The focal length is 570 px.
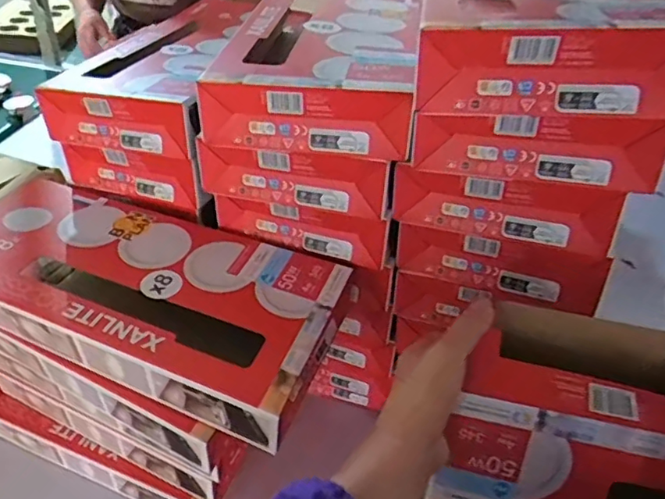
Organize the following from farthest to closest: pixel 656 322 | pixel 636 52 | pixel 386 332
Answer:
1. pixel 656 322
2. pixel 386 332
3. pixel 636 52

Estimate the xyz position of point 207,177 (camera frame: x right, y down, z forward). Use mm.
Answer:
(-125, -71, 550)

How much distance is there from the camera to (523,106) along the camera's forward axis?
1.385ft

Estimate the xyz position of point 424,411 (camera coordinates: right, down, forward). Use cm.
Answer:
(5.6, 9.9, 35.4)

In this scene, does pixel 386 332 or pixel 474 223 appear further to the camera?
pixel 386 332

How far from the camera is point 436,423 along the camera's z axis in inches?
14.47

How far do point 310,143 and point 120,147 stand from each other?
0.23 m

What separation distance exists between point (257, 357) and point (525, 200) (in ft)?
0.85

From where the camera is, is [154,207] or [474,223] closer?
[474,223]

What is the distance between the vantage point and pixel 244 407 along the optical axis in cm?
44.2

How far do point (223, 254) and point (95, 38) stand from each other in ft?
3.00

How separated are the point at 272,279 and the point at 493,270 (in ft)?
0.68

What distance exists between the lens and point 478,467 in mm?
420

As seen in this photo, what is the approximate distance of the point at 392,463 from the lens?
341mm

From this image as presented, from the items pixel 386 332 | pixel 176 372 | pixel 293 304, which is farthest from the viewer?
pixel 386 332

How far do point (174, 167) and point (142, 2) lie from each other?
907 millimetres

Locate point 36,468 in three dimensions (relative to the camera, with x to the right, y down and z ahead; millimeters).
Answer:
(-373, 276, 678)

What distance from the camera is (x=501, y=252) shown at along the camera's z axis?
1.748 feet

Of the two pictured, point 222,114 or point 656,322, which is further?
point 656,322

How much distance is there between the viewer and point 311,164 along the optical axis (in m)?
0.51

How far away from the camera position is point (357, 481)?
0.34 meters

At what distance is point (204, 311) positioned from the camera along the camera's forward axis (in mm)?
505

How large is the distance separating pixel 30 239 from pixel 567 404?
508mm
